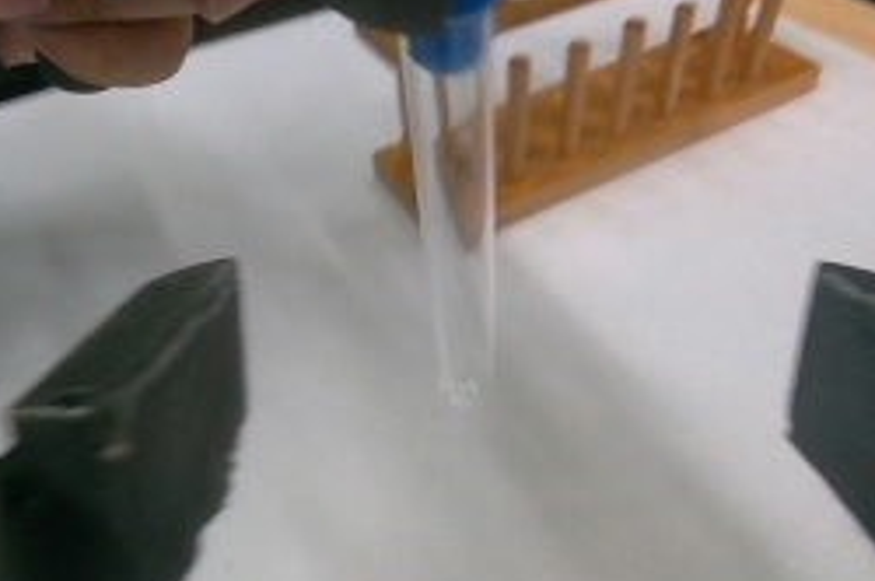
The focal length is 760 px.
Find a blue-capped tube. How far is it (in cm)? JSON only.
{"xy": [446, 54], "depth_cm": 11.4}
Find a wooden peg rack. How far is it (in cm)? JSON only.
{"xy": [628, 110], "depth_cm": 35.7}
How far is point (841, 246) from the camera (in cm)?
32.8
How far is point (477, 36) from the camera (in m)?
0.115
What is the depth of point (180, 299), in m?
0.087
